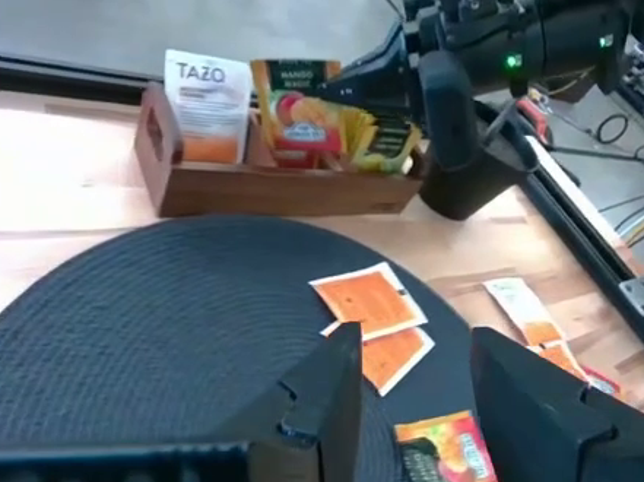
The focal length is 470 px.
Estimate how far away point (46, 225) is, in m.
0.292
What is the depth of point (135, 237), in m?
0.318
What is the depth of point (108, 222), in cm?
31.5
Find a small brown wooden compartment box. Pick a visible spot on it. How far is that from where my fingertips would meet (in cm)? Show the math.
Where the fingertips would meet: at (423, 345), depth ~ 11.0 cm
Small brown wooden compartment box: at (194, 187), depth ~ 34.4 cm
Forward = object depth - fingertip depth = 34.4 - 11.0 = 23.4 cm
Right of the fingertips ~ -14.5 cm
Down from the fingertips ~ -7.4 cm
Distance = sqrt(forward**2 + right**2 + down**2) = sqrt(23.4**2 + (-14.5)**2 + (-7.4)**2) = 28.5 cm
